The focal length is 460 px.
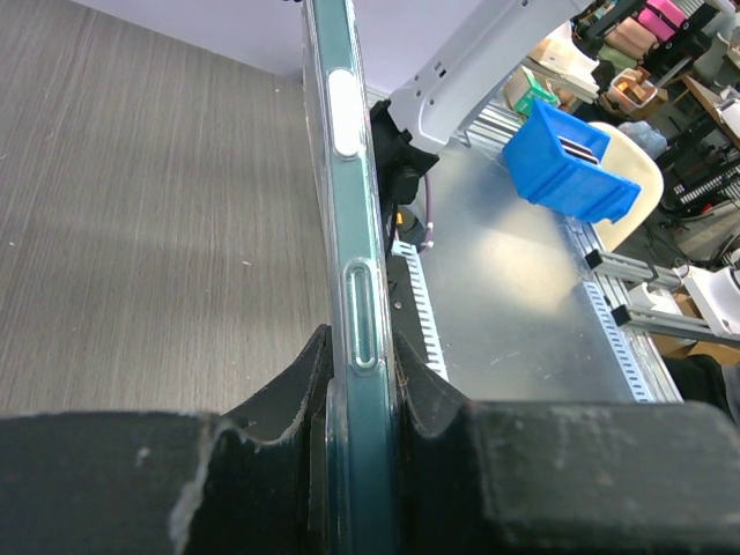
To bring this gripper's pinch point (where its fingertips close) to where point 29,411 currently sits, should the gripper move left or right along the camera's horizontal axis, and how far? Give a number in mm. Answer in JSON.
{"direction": "left", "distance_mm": 234}

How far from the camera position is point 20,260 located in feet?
1.189

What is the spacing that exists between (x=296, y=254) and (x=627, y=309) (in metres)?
0.547

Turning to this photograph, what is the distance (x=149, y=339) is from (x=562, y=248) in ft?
2.191

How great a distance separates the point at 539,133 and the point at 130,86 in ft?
2.049

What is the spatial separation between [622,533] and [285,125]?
642mm

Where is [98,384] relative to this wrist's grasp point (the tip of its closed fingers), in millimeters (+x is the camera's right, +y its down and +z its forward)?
(-203, 61, 192)

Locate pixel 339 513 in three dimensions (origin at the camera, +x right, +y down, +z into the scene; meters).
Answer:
(-0.005, 0.039, 0.074)

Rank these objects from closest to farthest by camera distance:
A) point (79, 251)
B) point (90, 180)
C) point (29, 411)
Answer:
point (29, 411) < point (79, 251) < point (90, 180)

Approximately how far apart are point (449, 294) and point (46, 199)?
1.442 ft

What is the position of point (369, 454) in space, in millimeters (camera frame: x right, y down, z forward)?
(0, 29, 75)

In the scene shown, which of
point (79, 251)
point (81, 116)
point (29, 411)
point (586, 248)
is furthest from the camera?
point (586, 248)

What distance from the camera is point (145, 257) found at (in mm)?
415

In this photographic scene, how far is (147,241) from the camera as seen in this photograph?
16.76 inches

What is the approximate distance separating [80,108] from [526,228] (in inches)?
25.46

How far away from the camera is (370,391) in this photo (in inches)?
3.06

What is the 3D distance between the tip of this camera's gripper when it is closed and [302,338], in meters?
0.307

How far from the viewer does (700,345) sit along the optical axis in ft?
3.308

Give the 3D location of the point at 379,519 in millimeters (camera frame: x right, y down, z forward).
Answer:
(1, 38, 72)

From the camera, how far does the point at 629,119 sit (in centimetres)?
341.5

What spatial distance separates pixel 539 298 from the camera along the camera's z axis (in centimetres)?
66.9

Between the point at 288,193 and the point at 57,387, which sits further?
the point at 288,193

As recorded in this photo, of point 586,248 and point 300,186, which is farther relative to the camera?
point 586,248

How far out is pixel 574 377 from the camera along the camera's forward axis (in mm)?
609

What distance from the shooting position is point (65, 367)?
33.7cm

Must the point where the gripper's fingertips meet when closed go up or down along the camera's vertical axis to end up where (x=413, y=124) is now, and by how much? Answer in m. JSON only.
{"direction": "up", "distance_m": 0.170}

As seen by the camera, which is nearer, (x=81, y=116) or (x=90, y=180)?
(x=90, y=180)
